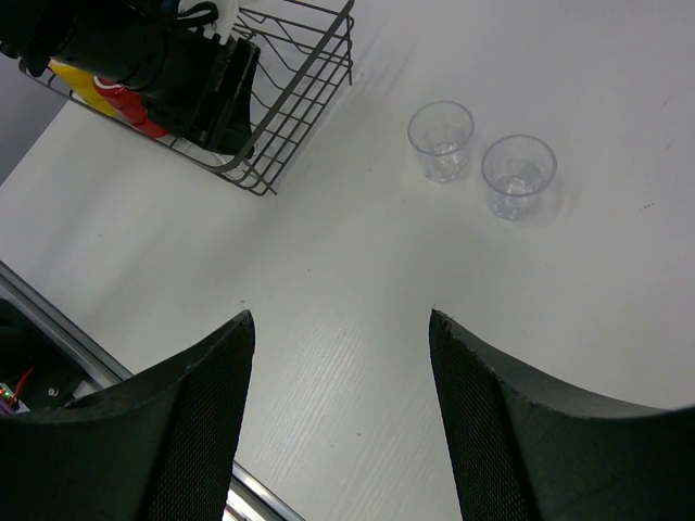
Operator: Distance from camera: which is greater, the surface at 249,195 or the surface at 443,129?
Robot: surface at 249,195
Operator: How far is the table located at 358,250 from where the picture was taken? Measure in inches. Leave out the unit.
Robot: 18.4
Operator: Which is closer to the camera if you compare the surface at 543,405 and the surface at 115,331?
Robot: surface at 543,405
